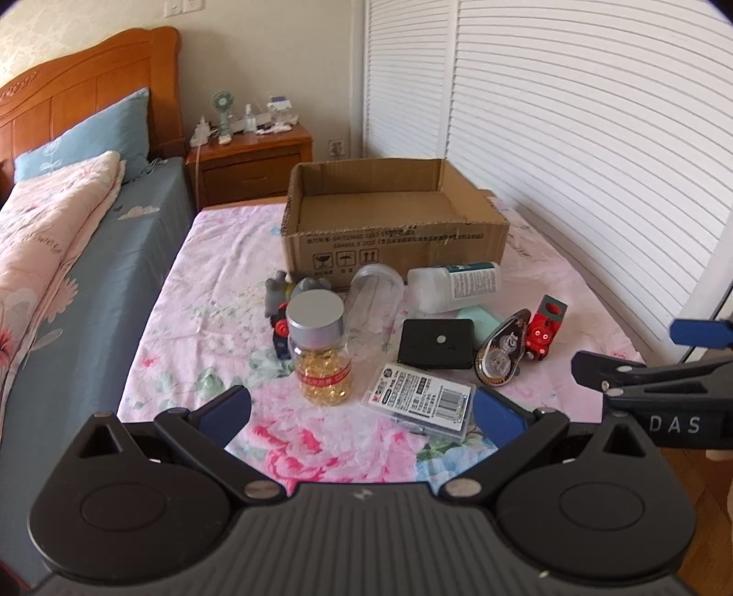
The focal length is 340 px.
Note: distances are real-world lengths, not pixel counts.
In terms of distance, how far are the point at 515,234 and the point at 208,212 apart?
20.03 inches

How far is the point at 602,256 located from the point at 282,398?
565 mm

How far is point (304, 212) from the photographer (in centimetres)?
50.0

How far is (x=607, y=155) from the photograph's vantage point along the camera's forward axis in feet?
1.379

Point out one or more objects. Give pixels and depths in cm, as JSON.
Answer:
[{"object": "open brown cardboard box", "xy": [393, 229], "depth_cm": 34.0}, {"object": "floral pink tablecloth", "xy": [220, 284], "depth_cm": 39.5}]

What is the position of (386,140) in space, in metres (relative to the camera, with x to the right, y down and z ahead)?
(0.102, -0.701, 1.315)

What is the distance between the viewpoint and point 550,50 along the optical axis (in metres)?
0.431

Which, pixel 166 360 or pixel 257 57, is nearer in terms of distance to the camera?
pixel 166 360

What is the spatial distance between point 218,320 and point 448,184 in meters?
0.414

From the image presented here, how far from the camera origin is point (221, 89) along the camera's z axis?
46.69 inches

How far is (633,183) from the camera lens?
0.391 metres

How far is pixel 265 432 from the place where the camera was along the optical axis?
0.255 metres

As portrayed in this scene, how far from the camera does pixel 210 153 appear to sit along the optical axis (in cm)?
105.6

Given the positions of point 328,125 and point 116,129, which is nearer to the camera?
point 116,129

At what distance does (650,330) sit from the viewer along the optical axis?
41.6 centimetres

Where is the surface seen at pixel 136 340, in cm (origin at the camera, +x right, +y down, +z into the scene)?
(-39.6, 5.8, 50.2)

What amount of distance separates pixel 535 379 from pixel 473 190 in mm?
272

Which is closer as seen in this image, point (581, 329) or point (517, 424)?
point (517, 424)
